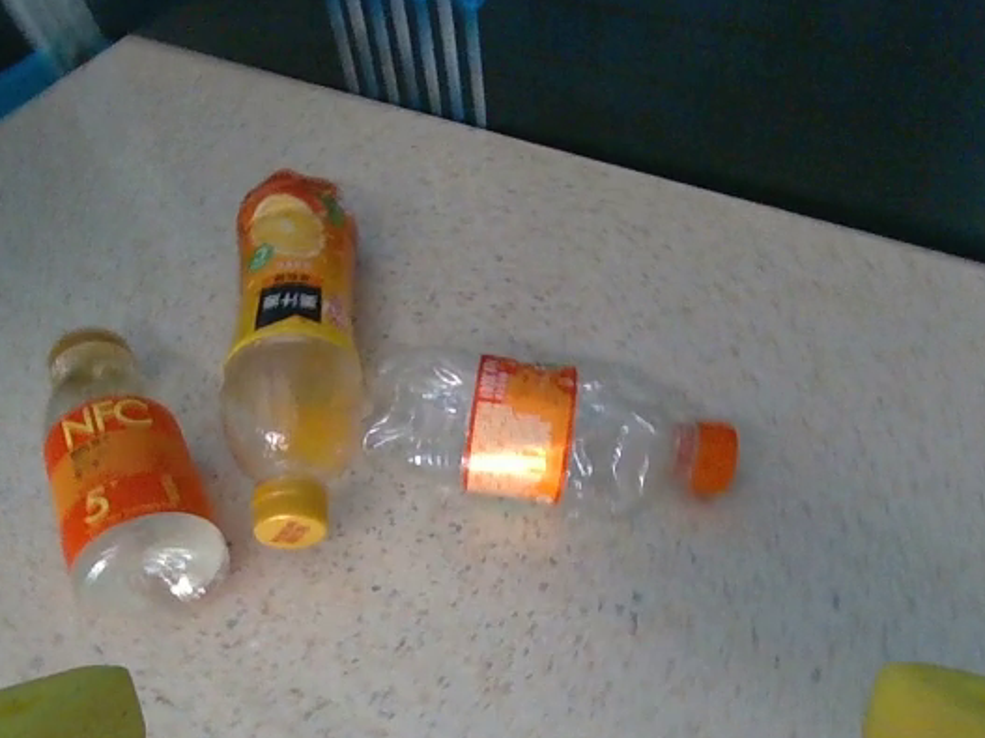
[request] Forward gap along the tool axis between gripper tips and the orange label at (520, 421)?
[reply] The orange label at (520, 421) is 19.2cm ahead.
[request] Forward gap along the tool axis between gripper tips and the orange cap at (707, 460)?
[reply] The orange cap at (707, 460) is 19.3cm ahead.
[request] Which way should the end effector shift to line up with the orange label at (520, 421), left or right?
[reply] Pretty sure it's right.
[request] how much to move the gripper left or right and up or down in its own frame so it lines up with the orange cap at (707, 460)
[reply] Aligning the claw with the orange cap at (707, 460) in the end effector's frame takes 8.7cm to the right and 7.1cm down.
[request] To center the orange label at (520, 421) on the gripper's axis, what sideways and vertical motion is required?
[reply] The gripper should go 1.0cm to the right and 5.2cm down.
